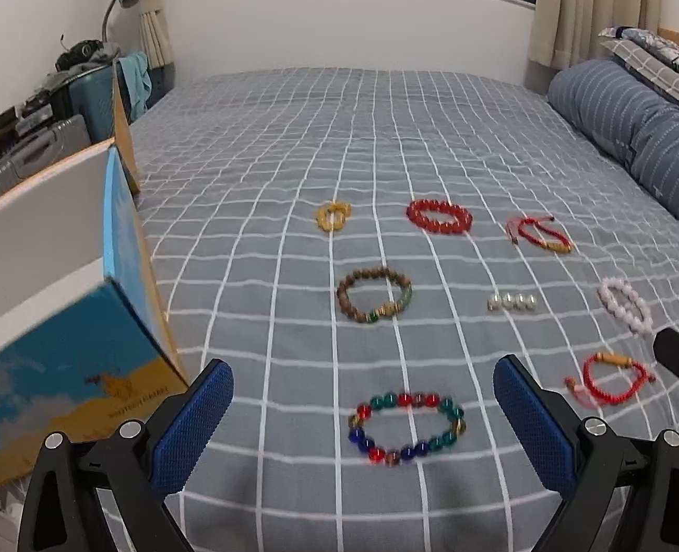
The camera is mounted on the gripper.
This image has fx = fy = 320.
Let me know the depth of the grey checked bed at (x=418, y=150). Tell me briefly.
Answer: Roughly 54.1 cm.
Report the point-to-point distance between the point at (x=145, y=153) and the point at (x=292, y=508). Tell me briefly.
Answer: About 73.1 cm apart.
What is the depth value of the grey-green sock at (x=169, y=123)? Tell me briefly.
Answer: I can't spot any grey-green sock.
